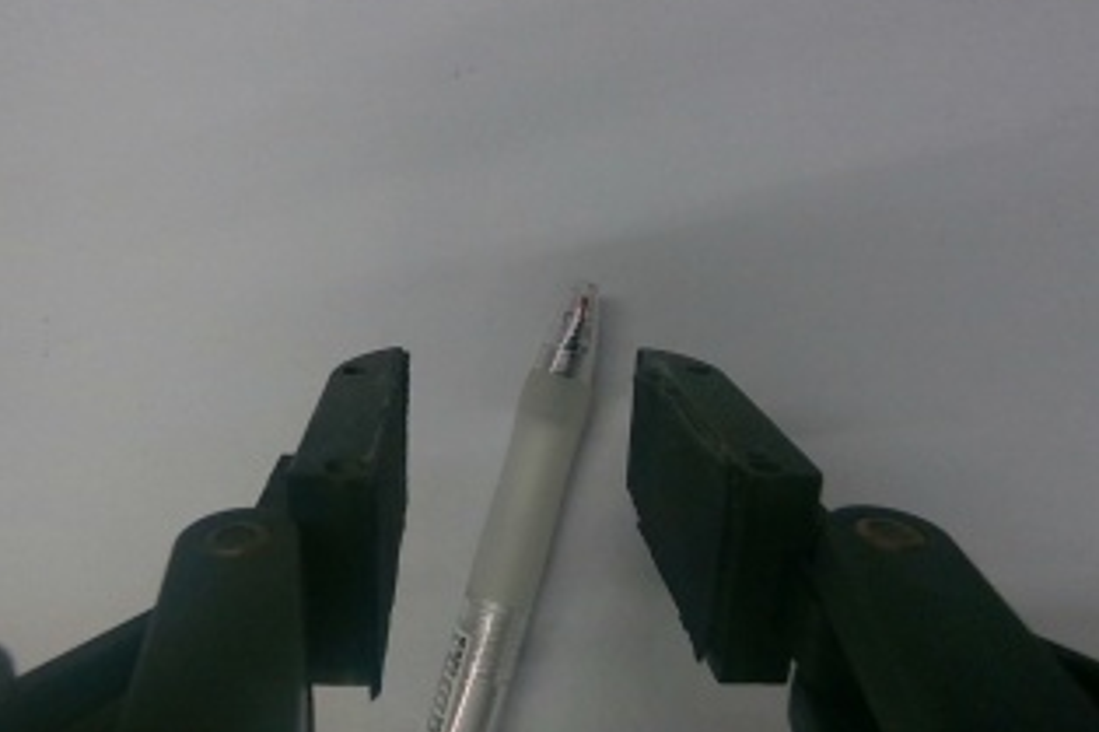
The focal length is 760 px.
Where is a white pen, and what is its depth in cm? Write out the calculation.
Position in the image: (519, 530)
Endpoints: (485, 530), (546, 548)
Size in pixels = sqrt((546 - 485)^2 + (548 - 530)^2) = 64 px
Actual size: about 1.1 cm
Depth = focal length * actual size / size in pixels = 760 * 1.1 / 64 = 13.1 cm
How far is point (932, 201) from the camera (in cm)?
11.8
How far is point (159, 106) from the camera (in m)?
0.166
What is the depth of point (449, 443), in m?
0.141
